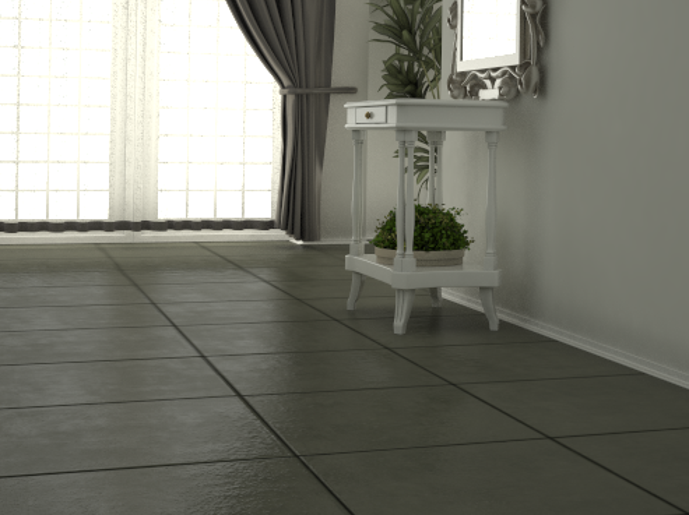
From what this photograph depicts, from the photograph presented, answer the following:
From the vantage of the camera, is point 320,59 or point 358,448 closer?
point 358,448

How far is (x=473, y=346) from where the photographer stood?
401 cm

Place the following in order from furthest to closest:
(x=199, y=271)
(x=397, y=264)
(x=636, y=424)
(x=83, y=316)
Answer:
(x=199, y=271), (x=83, y=316), (x=397, y=264), (x=636, y=424)

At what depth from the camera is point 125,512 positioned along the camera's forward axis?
2.28 metres

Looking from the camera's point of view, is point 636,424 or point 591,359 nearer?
point 636,424

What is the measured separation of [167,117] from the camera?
7.22m

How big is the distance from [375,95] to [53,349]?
174 inches

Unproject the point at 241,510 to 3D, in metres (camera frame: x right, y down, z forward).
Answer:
(-0.18, 0.45, 2.29)

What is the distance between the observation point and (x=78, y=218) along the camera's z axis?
7.17 m

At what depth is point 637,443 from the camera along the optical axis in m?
2.78

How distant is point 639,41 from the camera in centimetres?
361

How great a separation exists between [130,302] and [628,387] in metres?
2.29

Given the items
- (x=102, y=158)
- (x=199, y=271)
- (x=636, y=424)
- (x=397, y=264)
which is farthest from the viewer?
(x=102, y=158)

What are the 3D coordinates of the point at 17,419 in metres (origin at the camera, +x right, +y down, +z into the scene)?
(-0.76, 0.37, 2.99)

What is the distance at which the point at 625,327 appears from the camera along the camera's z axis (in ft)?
12.3

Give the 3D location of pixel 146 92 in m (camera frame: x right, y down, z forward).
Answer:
(-1.16, -0.97, 7.26)

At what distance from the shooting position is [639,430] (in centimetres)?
289

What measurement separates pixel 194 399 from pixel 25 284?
256 cm

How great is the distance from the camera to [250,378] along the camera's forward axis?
137 inches

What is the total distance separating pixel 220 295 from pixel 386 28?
8.65 feet

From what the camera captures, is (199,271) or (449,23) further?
(199,271)

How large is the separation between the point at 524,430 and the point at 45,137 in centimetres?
488

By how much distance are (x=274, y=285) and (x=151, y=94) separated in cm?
219
